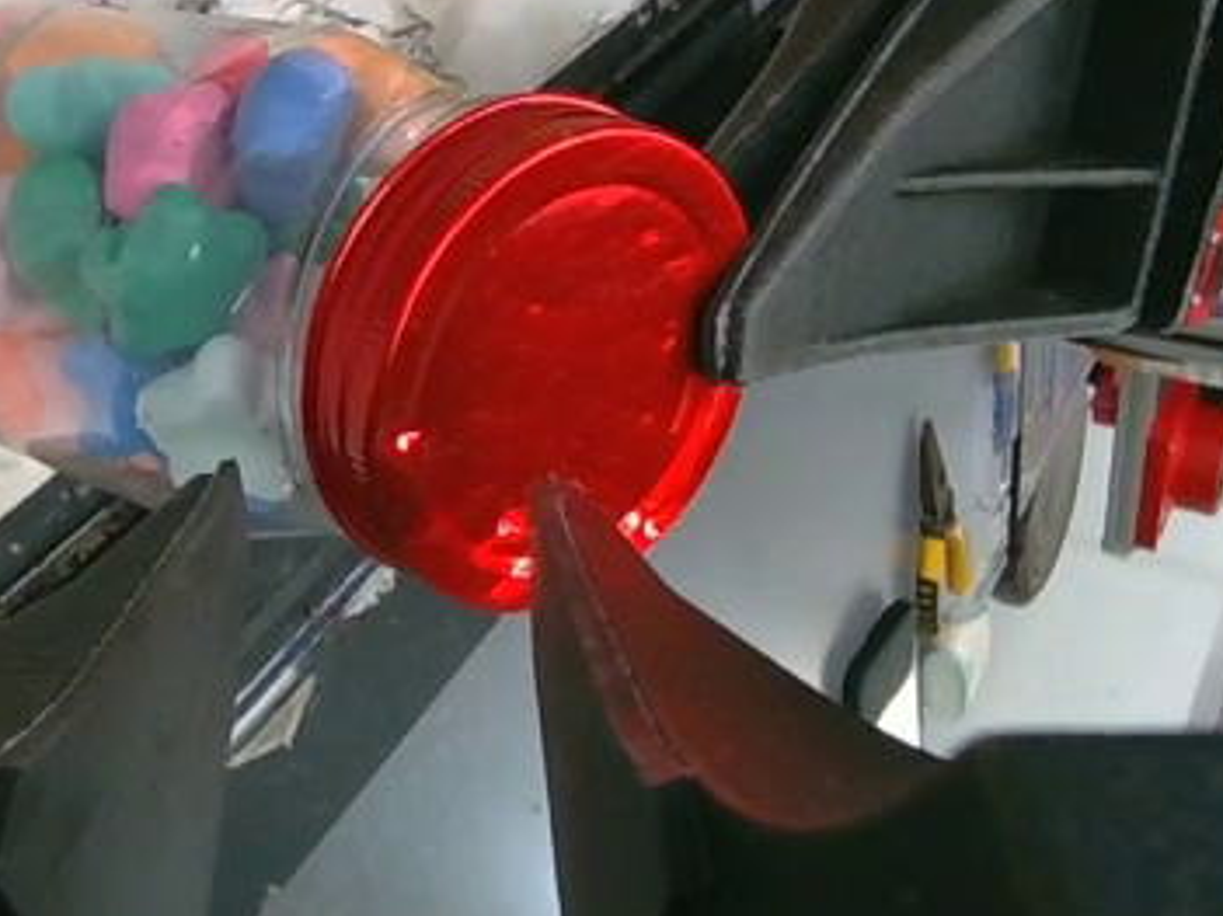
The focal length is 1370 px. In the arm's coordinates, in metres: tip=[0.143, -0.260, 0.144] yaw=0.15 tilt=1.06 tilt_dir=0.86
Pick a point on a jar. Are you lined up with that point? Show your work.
Jar: at (151, 249)
Where the gripper would land if lowered vertically: (157, 438)
Offset right in the image ≈ 0.005 m
Offset up in the image ≈ 0.022 m
Image right, in the arm's axes = (cos(yaw), sin(yaw)) = (cos(0.15), sin(0.15)) = (0.989, 0.149)
Image up, in the arm's axes = (-sin(yaw), cos(yaw)) = (-0.149, 0.989)
Move = offset right × image right + offset up × image up = 0.005 × (0.989, 0.149) + 0.022 × (-0.149, 0.989) = (0.002, 0.023) m
New position = tip + move = (0.143, -0.260) + (0.002, 0.023) = (0.145, -0.237) m
Length of the move = √(0.002² + 0.023²) = 0.023 m
Lined up (within 0.02 m)? 0.023 ≥ 0.02, so no
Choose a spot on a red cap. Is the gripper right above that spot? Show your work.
Red cap: at (500, 343)
Where the gripper would land if lowered vertically: (157, 438)
Offset right in the image ≈ 0.017 m
Offset up in the image ≈ 0.016 m
Image right, in the arm's axes = (cos(yaw), sin(yaw)) = (cos(0.15), sin(0.15)) = (0.989, 0.149)
Image up, in the arm's axes = (-sin(yaw), cos(yaw)) = (-0.149, 0.989)
Move = offset right × image right + offset up × image up = 0.017 × (0.989, 0.149) + 0.016 × (-0.149, 0.989) = (0.014, 0.018) m
New position = tip + move = (0.143, -0.260) + (0.014, 0.018) = (0.157, -0.242) m
Length of the move = √(0.014² + 0.018²) = 0.023 m
Lined up (within 0.02 m)? 0.023 ≥ 0.02, so no
